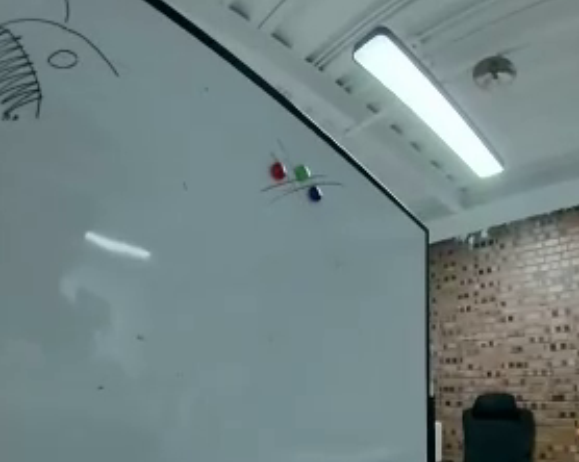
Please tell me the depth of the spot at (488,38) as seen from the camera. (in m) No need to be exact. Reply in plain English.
From where the picture was taken, the spot at (488,38) is about 1.44 metres away.
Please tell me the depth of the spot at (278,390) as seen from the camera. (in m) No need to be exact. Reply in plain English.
From where the picture was taken, the spot at (278,390) is about 0.48 metres away.
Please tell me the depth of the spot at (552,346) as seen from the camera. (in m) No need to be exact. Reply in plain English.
From where the picture was taken, the spot at (552,346) is about 1.50 metres away.
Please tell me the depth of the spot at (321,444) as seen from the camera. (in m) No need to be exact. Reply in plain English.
From where the picture was taken, the spot at (321,444) is about 0.49 metres away.
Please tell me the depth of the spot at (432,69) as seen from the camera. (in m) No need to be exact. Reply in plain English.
From where the picture was taken, the spot at (432,69) is about 1.74 metres away.
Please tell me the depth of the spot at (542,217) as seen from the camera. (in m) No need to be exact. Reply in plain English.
From where the picture was taken, the spot at (542,217) is about 1.93 metres away.
